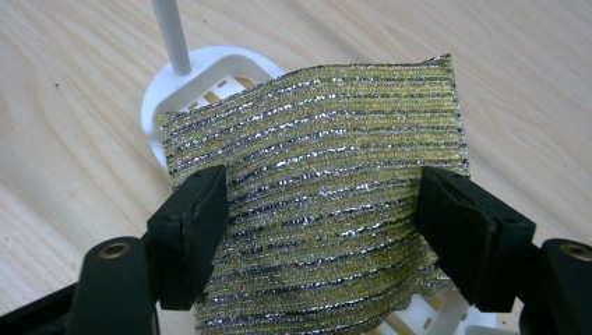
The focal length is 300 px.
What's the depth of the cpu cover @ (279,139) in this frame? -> cpu cover not found
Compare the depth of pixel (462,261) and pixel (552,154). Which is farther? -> pixel (552,154)
